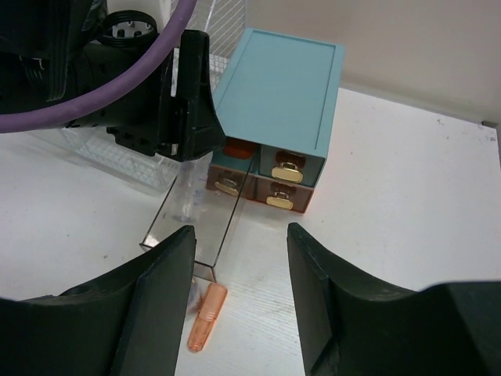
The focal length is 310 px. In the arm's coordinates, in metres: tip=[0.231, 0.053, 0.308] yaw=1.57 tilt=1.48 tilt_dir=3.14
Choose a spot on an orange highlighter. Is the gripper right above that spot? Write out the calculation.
Orange highlighter: at (216, 293)
Going straight down, the gripper lands at: (239, 337)
Offset right in the image ≈ -0.031 m
Offset up in the image ≈ 0.051 m
Image right, in the arm's axes = (cos(yaw), sin(yaw)) = (cos(1.57), sin(1.57)) = (0.001, 1.000)
Image up, in the arm's axes = (-sin(yaw), cos(yaw)) = (-1.000, 0.001)
Move = offset right × image right + offset up × image up = -0.031 × (0.001, 1.000) + 0.051 × (-1.000, 0.001) = (-0.051, -0.031) m
New position = tip + move = (0.231, 0.053) + (-0.051, -0.031) = (0.180, 0.022) m
Distance to move = √((-0.051)² + (-0.031)²) = 0.060 m
Lined up (within 0.02 m)? 0.060 ≥ 0.02, so no
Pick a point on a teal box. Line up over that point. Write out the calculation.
Teal box: at (275, 95)
Going straight down, the gripper lands at: (239, 337)
Offset right in the image ≈ 0.044 m
Offset up in the image ≈ 0.272 m
Image right, in the arm's axes = (cos(yaw), sin(yaw)) = (cos(1.57), sin(1.57)) = (0.001, 1.000)
Image up, in the arm's axes = (-sin(yaw), cos(yaw)) = (-1.000, 0.001)
Move = offset right × image right + offset up × image up = 0.044 × (0.001, 1.000) + 0.272 × (-1.000, 0.001) = (-0.272, 0.044) m
New position = tip + move = (0.231, 0.053) + (-0.272, 0.044) = (-0.041, 0.097) m
Distance to move = √((-0.272)² + 0.044²) = 0.276 m
Lined up already (within 0.02 m)? 0.276 ≥ 0.02, so no
